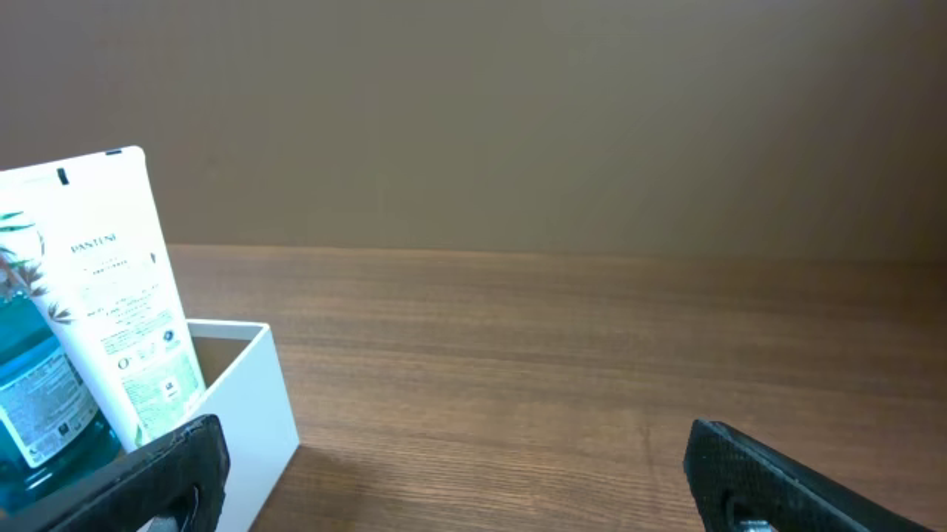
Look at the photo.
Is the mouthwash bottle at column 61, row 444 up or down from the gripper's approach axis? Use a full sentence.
To aim directly at the mouthwash bottle at column 61, row 444, the end effector must shift, in its own frame, down.
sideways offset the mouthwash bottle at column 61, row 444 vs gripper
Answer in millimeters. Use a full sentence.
The side-to-side move that centers the gripper on the mouthwash bottle at column 61, row 444 is 248 millimeters to the left.
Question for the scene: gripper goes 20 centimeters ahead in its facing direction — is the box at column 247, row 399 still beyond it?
No
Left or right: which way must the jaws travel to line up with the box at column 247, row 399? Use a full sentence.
Measured against the claw, the box at column 247, row 399 lies left.
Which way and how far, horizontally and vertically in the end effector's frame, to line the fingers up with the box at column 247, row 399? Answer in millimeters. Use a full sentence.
Aligning the claw with the box at column 247, row 399 in the end effector's frame takes 128 millimeters to the left and 113 millimeters down.
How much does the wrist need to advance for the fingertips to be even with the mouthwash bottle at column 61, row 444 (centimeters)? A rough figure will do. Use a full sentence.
The approach-axis offset between the TCP and the mouthwash bottle at column 61, row 444 is 14 centimeters.
